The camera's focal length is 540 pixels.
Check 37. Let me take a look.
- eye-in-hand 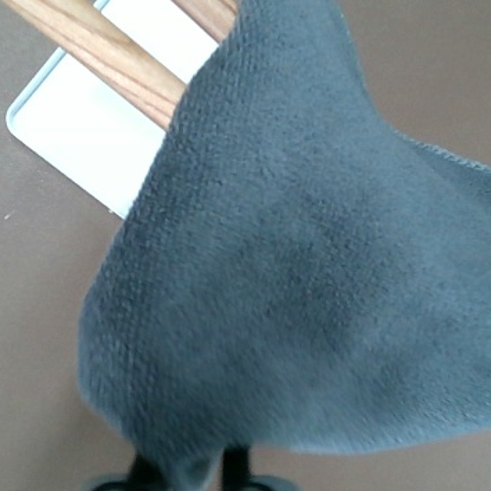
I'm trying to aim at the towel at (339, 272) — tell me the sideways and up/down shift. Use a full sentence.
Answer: To center the towel at (339, 272) on the tool axis, the gripper moves 3.7cm to the right and 5.9cm up.
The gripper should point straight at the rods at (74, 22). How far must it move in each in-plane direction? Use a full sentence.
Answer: Lining the jaws up with the rods at (74, 22) requires a translation of 3.1cm to the left and 12.4cm up.
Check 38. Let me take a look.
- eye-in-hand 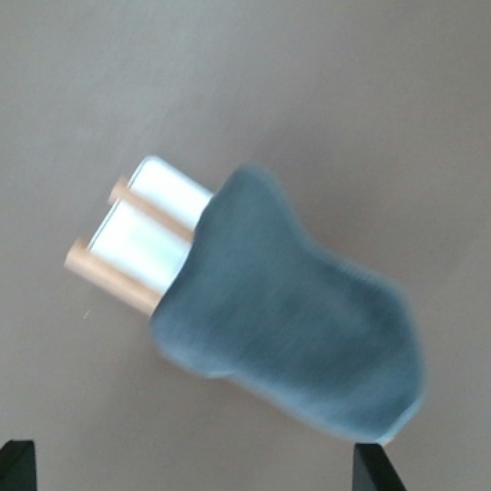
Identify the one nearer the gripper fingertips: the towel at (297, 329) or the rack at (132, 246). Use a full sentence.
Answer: Out of the towel at (297, 329) and the rack at (132, 246), the TCP is closer to the towel.
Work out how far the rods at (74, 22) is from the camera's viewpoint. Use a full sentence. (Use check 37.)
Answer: The distance from the camera to the rods at (74, 22) is 14.1cm.
